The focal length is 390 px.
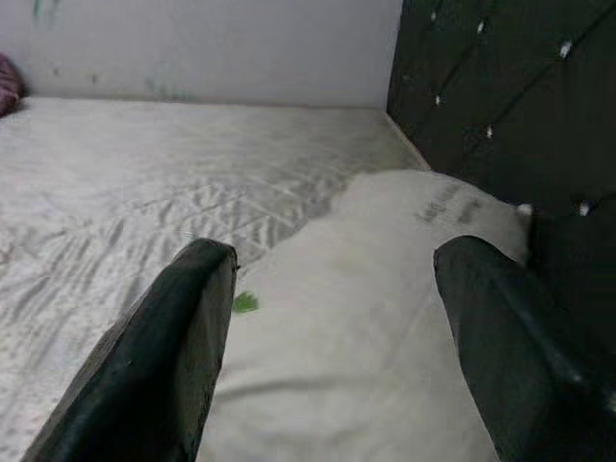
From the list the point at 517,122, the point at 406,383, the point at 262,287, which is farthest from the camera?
the point at 517,122

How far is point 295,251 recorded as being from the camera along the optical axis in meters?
0.490

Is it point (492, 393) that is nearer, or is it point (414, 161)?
point (492, 393)

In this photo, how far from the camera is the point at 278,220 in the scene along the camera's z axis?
78.6cm

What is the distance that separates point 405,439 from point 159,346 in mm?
301

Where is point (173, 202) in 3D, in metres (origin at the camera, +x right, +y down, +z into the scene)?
(-0.281, -0.057, 0.811)

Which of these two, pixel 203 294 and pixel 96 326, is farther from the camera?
pixel 96 326

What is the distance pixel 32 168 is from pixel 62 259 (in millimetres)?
381

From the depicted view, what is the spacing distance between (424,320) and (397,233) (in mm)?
132

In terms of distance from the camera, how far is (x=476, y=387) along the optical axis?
0.278 feet

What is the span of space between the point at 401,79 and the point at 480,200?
775 mm

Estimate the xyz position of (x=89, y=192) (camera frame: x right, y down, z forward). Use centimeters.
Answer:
(-46.4, -7.8, 82.1)

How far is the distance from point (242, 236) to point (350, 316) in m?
0.399

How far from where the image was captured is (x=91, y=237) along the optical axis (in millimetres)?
700

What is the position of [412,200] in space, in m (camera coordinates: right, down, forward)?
(0.145, -0.041, 0.550)

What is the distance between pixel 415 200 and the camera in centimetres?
55.0

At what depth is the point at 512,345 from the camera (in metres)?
0.070

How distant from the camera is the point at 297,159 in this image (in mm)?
1019

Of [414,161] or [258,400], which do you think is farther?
[414,161]

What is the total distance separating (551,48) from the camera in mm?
611

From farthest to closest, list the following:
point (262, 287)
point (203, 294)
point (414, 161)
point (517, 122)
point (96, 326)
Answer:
point (414, 161) → point (517, 122) → point (96, 326) → point (262, 287) → point (203, 294)

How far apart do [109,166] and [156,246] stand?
0.356 m

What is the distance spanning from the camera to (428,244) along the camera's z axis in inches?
18.35
